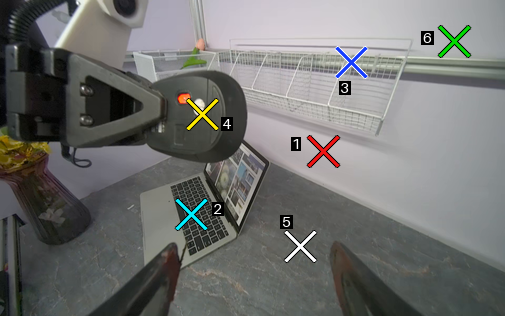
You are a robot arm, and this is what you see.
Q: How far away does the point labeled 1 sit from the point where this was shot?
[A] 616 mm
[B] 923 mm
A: [A]
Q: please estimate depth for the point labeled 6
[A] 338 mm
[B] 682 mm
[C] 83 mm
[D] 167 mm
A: [A]
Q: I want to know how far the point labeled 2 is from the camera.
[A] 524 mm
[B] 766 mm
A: [A]
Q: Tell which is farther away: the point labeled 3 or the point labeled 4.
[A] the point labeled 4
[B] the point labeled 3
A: [B]
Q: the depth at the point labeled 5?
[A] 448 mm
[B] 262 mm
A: [A]
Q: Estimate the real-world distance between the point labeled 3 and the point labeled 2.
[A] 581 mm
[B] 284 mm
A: [A]
